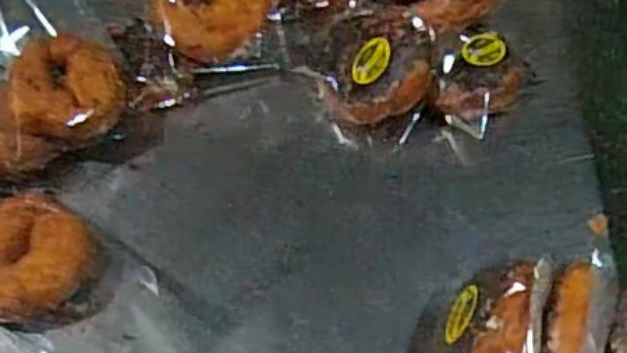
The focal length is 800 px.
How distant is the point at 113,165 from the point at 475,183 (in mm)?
284

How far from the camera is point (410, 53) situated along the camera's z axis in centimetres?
63.7

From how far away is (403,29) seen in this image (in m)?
0.650

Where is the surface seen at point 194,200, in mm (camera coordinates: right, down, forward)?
(-92, 18, 624)

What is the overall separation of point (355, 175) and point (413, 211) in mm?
56

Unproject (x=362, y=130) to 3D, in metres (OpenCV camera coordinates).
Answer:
(0.040, -0.037, 0.639)

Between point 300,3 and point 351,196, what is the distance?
215 mm

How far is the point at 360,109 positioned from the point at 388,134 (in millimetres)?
33

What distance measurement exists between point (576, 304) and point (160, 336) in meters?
0.268

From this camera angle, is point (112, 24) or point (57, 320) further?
point (112, 24)

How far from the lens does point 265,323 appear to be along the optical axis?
1.812 ft

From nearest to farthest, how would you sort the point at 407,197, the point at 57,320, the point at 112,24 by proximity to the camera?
the point at 57,320
the point at 407,197
the point at 112,24

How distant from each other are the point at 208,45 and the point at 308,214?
0.164 m

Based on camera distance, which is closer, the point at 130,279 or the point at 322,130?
the point at 130,279

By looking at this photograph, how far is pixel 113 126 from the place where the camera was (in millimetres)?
642

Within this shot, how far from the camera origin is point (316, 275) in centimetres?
57.4

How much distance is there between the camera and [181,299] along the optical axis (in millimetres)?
563

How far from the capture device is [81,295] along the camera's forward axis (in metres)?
0.556

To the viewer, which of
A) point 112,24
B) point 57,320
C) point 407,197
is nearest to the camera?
point 57,320

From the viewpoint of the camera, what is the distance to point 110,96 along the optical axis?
2.115 ft

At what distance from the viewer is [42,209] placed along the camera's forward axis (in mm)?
590

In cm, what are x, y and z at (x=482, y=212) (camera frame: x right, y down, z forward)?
(12.8, 2.7, 60.2)

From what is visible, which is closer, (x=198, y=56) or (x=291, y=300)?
(x=291, y=300)
